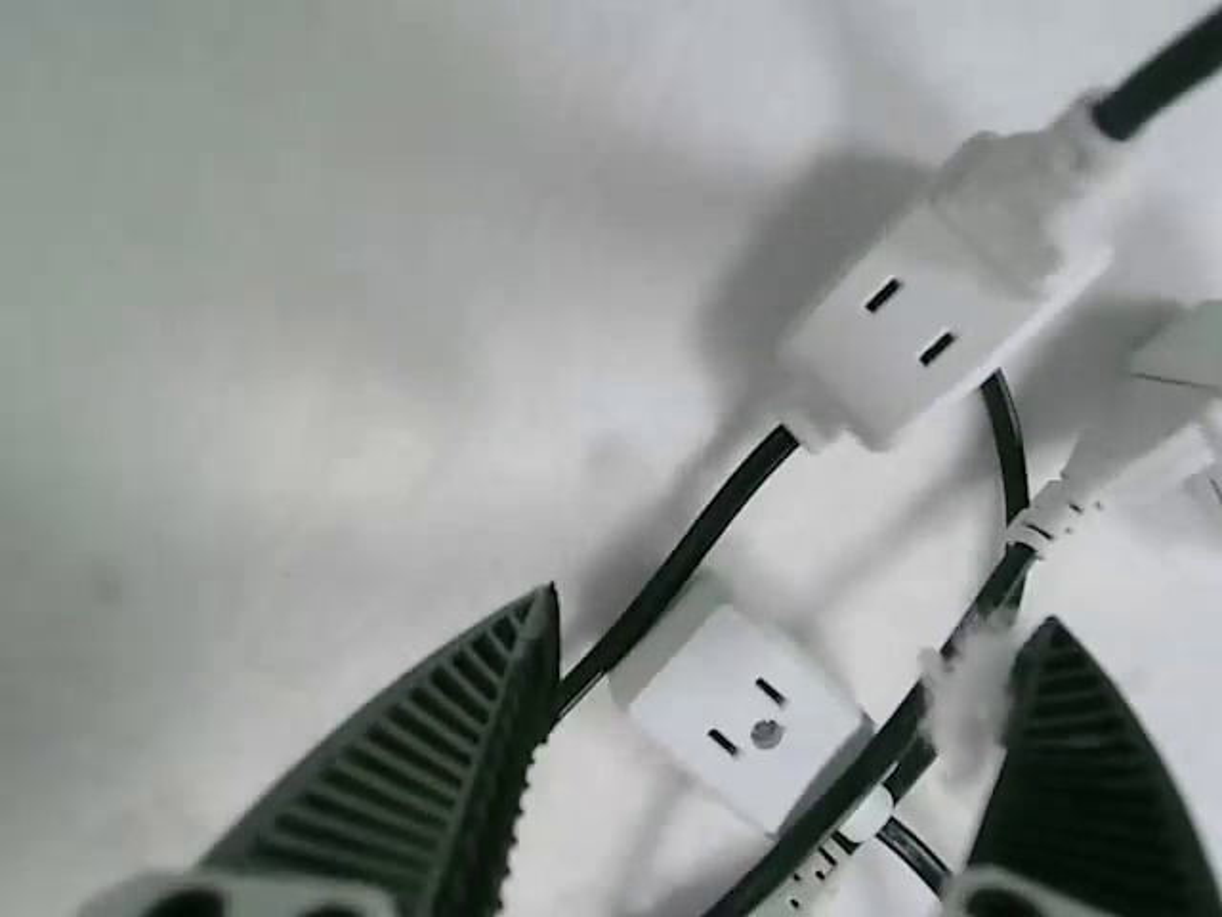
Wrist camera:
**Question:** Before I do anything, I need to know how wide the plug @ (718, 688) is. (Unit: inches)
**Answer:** 1.2 inches

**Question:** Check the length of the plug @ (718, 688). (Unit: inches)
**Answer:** 1.8 inches

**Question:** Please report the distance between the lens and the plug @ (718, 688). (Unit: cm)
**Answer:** 15.8 centimetres

